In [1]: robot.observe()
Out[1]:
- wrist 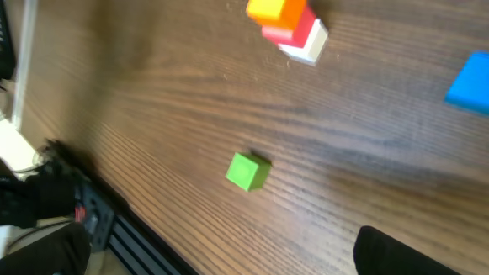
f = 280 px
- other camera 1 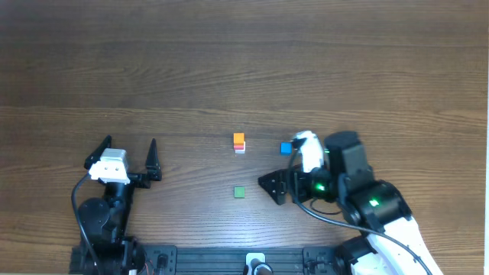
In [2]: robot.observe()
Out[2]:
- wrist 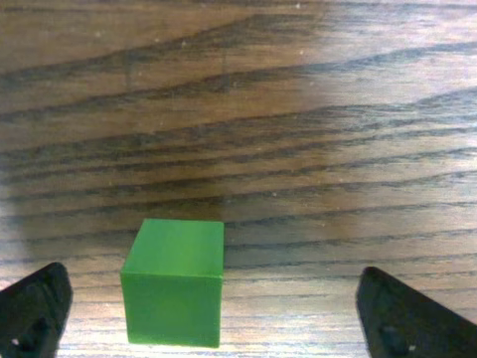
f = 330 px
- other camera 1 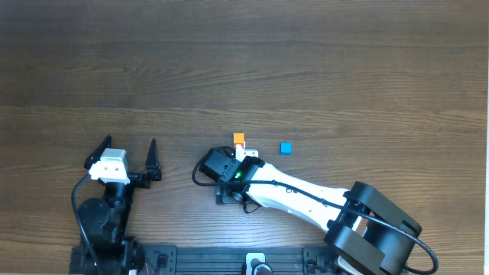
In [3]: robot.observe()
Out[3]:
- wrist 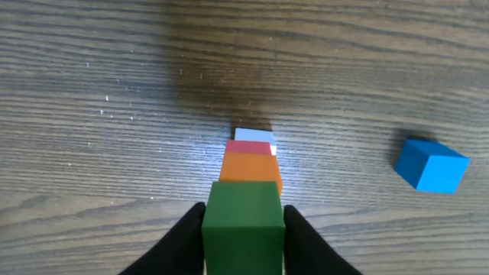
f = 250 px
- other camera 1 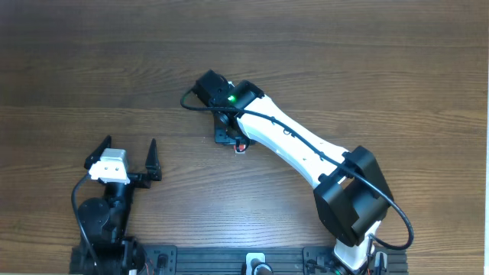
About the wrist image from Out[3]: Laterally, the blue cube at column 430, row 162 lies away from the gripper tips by 11.5 cm right.
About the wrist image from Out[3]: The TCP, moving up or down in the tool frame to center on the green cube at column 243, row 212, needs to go 1.2 cm up.
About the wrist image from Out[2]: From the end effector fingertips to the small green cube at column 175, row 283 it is 2.1 cm.
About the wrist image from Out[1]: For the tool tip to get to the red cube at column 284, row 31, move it 4.1 cm right, 5.9 cm up and 13.4 cm forward.
